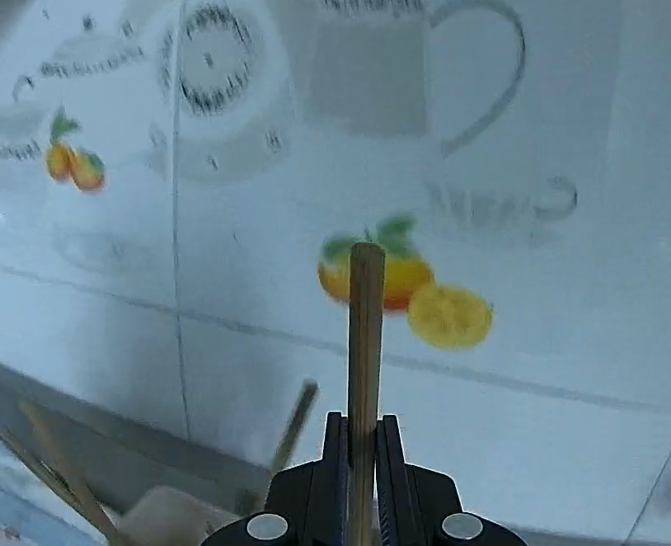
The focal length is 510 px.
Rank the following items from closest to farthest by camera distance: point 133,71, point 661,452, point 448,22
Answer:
point 448,22 → point 661,452 → point 133,71

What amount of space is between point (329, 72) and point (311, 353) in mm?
163

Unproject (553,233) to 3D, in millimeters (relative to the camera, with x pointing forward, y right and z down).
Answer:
(239, 109, -21)

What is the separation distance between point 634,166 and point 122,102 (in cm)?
30.2

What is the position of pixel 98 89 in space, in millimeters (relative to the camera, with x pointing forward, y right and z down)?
(301, -160, -125)

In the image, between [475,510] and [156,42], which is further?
[475,510]

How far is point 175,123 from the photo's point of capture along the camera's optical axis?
11.42 inches

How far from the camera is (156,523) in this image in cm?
26.0

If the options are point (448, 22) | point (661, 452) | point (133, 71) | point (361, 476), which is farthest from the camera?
point (133, 71)

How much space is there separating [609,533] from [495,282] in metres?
0.198

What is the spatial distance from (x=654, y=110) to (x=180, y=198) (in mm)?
272

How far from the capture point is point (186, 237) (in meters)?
0.310

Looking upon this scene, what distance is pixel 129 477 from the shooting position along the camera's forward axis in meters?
0.369

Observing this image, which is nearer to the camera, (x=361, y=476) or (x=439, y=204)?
(x=361, y=476)

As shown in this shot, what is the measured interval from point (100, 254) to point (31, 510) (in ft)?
0.888

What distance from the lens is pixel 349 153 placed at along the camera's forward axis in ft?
0.860

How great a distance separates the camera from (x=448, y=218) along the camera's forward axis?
255 millimetres

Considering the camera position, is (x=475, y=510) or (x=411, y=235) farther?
(x=475, y=510)

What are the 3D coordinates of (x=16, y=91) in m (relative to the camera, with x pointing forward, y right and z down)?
(0.328, -0.253, -0.147)

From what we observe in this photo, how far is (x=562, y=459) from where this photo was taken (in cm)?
27.1

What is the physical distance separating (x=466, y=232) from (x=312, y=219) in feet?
0.274

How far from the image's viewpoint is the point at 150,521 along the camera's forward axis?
0.256 meters

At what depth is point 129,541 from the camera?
0.769 feet
